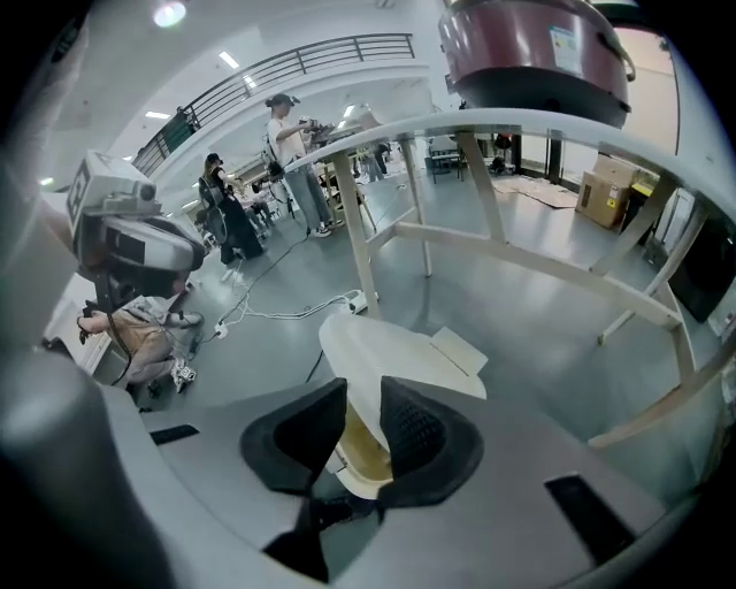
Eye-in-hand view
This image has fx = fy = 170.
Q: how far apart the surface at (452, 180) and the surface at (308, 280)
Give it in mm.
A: My estimate is 3043 millimeters.
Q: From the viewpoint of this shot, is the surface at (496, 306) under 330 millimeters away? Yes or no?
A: no
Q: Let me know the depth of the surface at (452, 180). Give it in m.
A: The camera is 2.618 meters from the surface at (452, 180).
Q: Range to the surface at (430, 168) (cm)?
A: Around 372.0 centimeters.
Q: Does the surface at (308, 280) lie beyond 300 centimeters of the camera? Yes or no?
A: no
